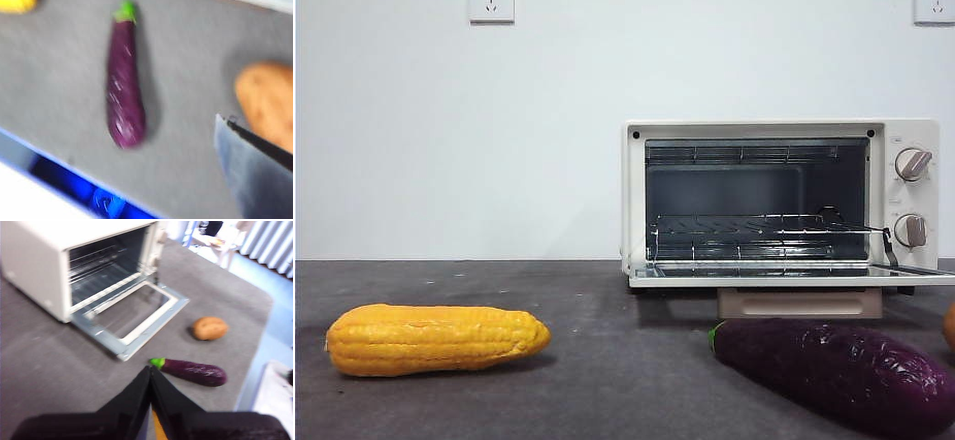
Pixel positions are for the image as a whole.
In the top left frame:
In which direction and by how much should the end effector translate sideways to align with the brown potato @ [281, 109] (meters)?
From here, 0.156 meters right.
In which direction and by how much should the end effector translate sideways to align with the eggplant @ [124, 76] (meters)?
From here, 0.030 meters right.
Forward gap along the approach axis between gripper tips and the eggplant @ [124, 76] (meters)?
About 0.235 meters.
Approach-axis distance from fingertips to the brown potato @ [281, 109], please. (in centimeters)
16.1 centimeters ahead.
